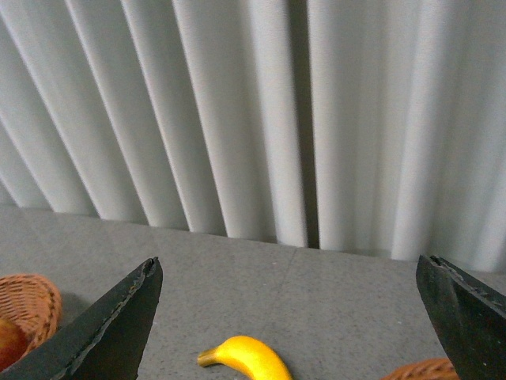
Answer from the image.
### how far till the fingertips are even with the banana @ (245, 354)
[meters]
roughly 0.138 meters

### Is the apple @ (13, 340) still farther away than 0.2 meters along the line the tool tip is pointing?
no

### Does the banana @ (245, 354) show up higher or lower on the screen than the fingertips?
lower

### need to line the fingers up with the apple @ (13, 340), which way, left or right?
left

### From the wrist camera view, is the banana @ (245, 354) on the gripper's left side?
yes

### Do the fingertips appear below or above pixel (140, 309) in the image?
above

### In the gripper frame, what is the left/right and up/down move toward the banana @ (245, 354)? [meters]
0.017 meters to the left, 0.262 meters down

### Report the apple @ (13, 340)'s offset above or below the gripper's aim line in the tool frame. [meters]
0.271 meters down

